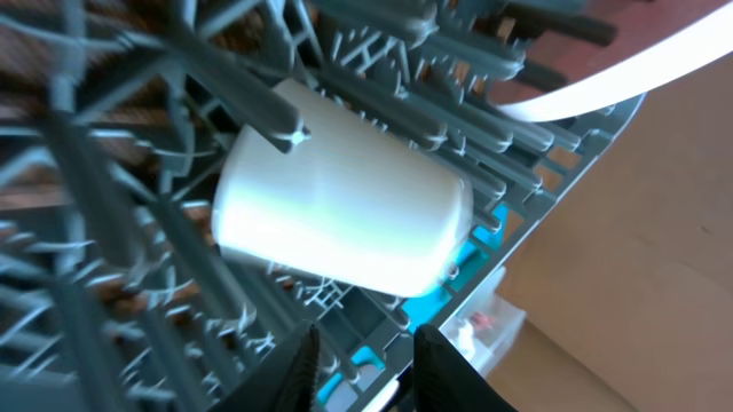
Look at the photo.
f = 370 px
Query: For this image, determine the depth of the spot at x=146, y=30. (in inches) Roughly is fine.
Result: I'd estimate 5 in.
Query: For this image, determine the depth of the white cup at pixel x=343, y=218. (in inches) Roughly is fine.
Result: I'd estimate 5 in.
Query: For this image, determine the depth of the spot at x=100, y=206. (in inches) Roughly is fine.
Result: I'd estimate 4 in.
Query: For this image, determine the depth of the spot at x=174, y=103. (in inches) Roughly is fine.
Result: I'd estimate 6 in.
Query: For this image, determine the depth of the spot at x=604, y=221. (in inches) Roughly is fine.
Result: I'd estimate 27 in.
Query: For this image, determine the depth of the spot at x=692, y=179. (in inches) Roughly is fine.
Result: I'd estimate 20 in.
